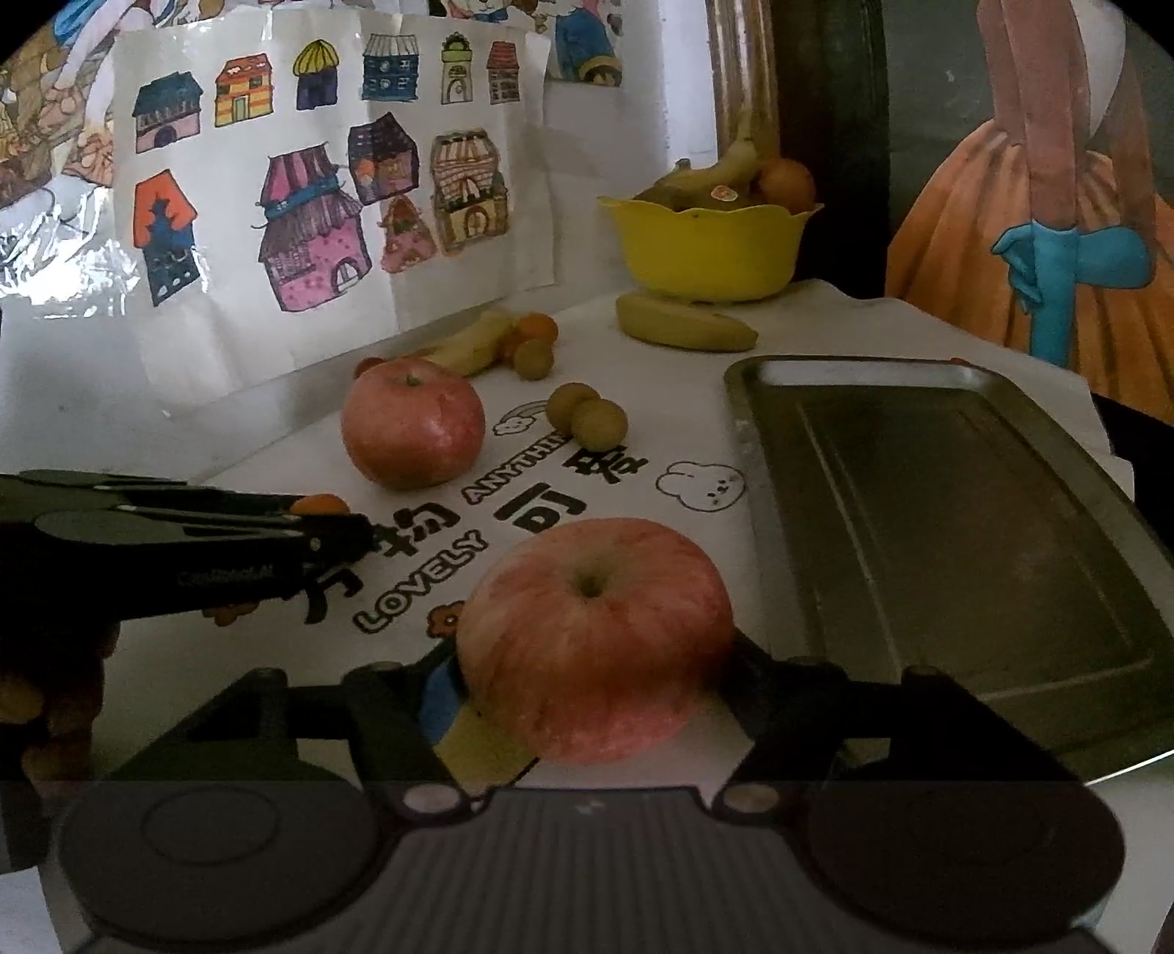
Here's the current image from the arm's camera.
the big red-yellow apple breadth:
2.1 inches
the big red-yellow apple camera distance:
4.0 inches
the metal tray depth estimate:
7.8 inches
